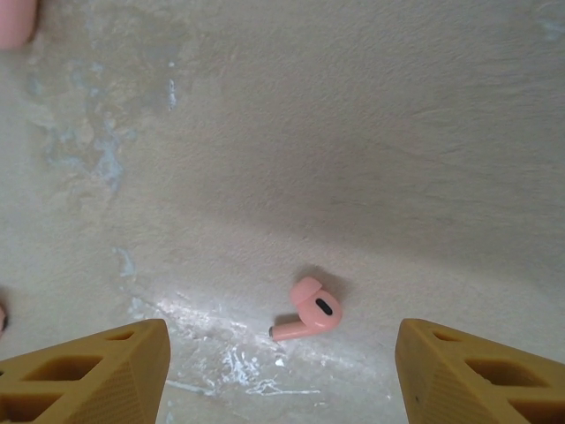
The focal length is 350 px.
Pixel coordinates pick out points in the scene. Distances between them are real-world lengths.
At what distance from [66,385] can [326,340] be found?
102mm

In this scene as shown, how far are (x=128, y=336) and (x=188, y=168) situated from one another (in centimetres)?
8.1

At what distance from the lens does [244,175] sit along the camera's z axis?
0.141m

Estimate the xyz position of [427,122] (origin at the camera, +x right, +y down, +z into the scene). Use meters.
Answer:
(0.053, -0.031, 0.123)

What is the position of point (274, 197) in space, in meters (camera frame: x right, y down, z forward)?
(-0.003, -0.005, 0.140)

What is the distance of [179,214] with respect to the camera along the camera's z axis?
0.492ft

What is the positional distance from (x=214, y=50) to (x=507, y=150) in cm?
11.4

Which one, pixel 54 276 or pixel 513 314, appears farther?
pixel 54 276

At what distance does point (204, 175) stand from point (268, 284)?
5.3cm

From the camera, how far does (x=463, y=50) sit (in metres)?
0.118

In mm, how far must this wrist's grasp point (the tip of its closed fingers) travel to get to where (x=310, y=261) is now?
49

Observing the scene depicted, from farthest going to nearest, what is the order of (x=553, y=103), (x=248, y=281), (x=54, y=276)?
(x=54, y=276)
(x=248, y=281)
(x=553, y=103)

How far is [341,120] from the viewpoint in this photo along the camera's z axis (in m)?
0.130

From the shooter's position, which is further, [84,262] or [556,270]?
[84,262]

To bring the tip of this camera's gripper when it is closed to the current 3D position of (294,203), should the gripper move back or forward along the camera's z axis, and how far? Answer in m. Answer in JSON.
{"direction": "forward", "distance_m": 0.044}

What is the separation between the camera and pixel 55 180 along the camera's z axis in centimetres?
16.2

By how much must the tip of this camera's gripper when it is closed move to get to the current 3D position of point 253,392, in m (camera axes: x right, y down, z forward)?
(-0.012, 0.047, 0.059)

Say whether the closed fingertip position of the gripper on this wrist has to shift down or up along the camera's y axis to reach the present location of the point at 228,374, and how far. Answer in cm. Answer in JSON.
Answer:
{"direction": "down", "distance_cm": 3.9}

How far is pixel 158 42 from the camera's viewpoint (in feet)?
0.467

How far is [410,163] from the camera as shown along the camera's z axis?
0.127 meters

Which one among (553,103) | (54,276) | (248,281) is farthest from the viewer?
(54,276)

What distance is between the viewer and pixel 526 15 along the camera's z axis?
0.370 ft

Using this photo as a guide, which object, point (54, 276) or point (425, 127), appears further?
point (54, 276)

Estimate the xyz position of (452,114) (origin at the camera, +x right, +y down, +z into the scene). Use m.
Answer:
(0.060, -0.033, 0.121)

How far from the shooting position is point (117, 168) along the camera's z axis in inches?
6.06

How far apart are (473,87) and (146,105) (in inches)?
4.99

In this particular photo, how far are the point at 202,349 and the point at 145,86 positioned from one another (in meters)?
0.117
